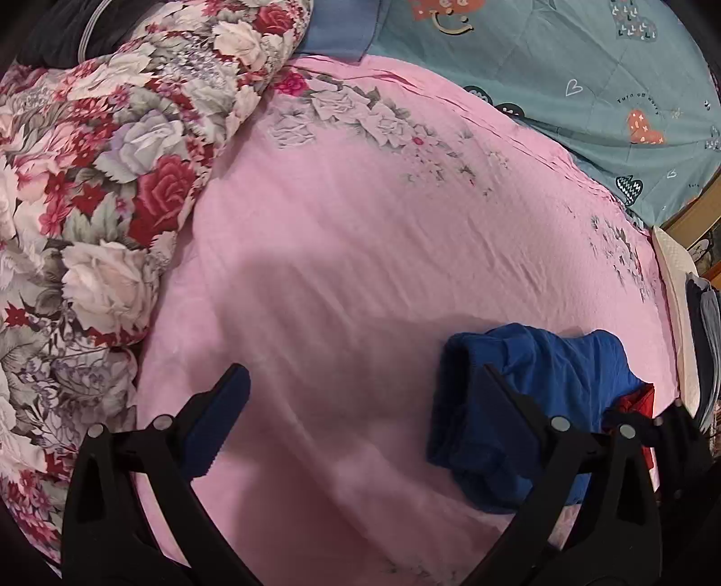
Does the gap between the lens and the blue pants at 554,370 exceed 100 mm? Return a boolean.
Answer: true
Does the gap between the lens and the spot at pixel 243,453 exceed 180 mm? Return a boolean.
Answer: false
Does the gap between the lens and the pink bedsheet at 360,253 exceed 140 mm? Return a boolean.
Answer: true
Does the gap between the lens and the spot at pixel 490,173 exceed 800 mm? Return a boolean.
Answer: false
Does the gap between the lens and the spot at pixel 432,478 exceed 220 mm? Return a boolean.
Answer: false
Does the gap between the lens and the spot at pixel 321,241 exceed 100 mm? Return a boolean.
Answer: true
